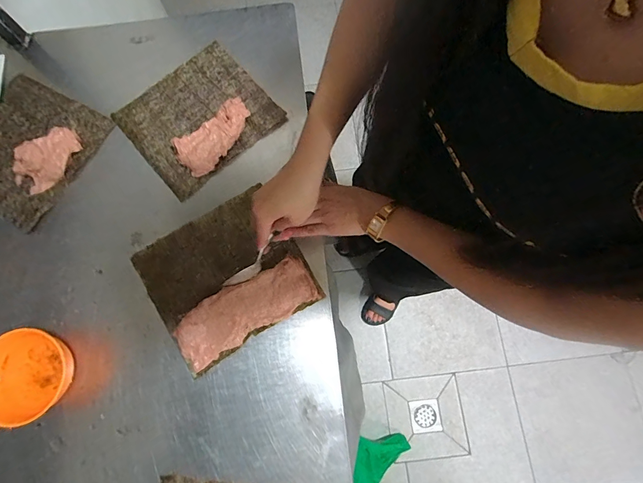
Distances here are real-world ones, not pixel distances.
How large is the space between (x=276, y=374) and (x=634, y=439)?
1378 millimetres

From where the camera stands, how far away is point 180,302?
463 millimetres

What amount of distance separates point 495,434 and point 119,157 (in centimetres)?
133.4

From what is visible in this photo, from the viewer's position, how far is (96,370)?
0.450 metres

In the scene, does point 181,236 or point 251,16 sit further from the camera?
point 251,16

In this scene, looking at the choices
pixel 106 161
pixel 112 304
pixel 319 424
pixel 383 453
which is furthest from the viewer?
pixel 383 453

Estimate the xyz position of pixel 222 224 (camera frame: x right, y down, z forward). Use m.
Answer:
(-0.139, -0.023, 0.488)

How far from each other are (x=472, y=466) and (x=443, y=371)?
0.982 ft

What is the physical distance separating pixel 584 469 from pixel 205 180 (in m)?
1.453

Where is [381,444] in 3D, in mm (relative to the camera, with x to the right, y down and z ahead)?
(195, 655, 1129)

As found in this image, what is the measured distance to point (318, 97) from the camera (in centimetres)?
35.2

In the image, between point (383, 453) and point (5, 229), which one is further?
point (383, 453)

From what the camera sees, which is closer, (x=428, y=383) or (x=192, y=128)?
(x=192, y=128)

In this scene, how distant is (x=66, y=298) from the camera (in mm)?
475

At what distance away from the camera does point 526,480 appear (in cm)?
112.5

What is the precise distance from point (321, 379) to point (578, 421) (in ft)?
3.921

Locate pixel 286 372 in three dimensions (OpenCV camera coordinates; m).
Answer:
(-0.045, 0.166, 0.444)

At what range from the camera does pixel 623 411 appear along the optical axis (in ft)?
3.785

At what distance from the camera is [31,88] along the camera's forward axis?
54.5 cm

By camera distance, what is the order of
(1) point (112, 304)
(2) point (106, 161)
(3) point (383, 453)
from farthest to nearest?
(3) point (383, 453) → (2) point (106, 161) → (1) point (112, 304)

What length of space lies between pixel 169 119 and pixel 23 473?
0.493 metres

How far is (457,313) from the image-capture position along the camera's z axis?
1245mm

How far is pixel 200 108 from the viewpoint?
53.4 centimetres
